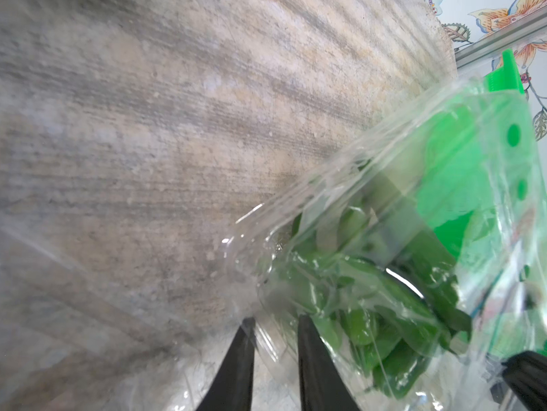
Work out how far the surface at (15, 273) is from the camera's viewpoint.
Roughly 7.8 cm
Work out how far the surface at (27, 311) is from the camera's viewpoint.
Roughly 7.9 cm
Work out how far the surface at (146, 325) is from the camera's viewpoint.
Roughly 9.9 cm
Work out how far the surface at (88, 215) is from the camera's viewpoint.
Roughly 9.1 cm
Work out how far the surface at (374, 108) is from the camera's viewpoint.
Roughly 24.5 cm
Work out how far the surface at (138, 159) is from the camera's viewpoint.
Roughly 10.4 cm
